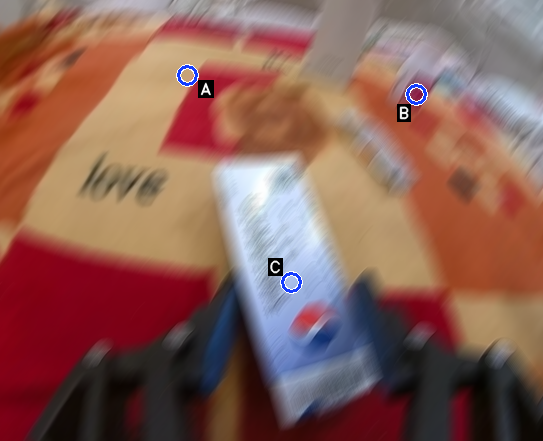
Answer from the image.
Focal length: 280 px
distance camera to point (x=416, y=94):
30.7 centimetres
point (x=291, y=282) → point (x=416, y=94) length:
32.3 centimetres
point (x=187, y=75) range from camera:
25.2 centimetres
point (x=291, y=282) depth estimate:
11.4 centimetres
